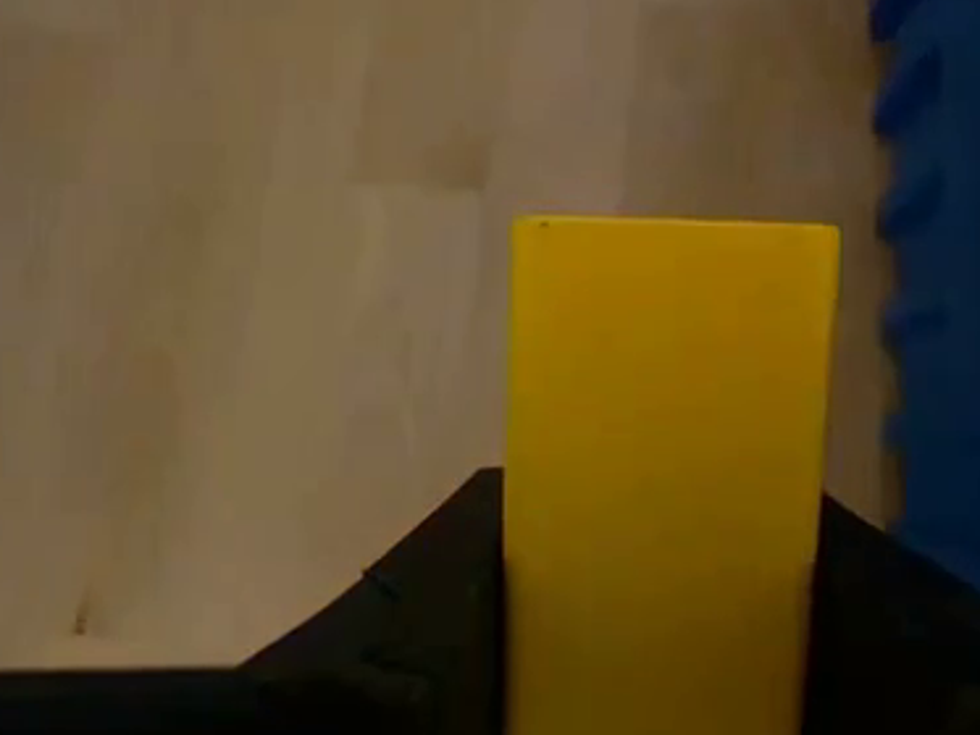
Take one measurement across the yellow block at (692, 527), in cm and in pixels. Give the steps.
Physical span ≈ 3.1 cm
Edges: (501, 521), (819, 531)
Span in pixels = sqrt((819 - 501)^2 + (531 - 521)^2) = 318 px
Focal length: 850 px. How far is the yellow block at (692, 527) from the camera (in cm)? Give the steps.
Distance = focal length * physical span / span in pixels = 850 * 3.1 / 318 = 8.3 cm
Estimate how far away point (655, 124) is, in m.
0.268
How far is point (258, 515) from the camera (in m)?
0.261
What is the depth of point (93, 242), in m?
0.271
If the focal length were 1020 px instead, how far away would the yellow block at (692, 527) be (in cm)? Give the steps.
Distance = focal length * physical span / span in pixels = 1020 * 3.1 / 318 = 9.9 cm
